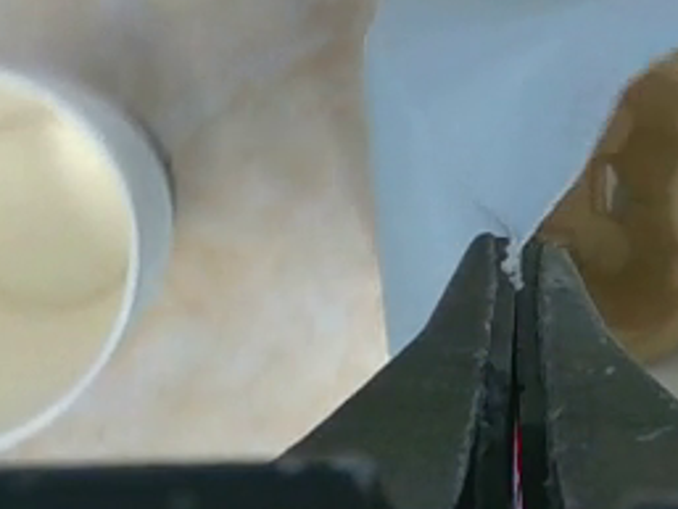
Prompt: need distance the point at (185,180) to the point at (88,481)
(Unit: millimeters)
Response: 399 millimeters

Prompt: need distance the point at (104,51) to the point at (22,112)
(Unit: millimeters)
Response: 68 millimeters

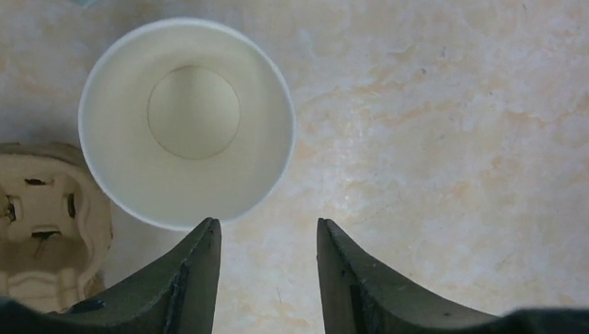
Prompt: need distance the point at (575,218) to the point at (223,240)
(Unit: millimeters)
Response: 399 millimeters

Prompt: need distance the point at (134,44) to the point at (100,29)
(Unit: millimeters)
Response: 191 millimeters

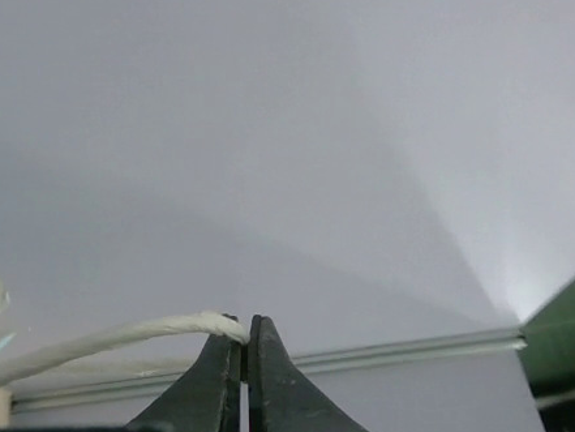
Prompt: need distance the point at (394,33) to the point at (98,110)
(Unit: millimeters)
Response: 210 millimeters

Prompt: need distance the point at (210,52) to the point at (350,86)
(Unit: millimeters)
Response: 112 millimeters

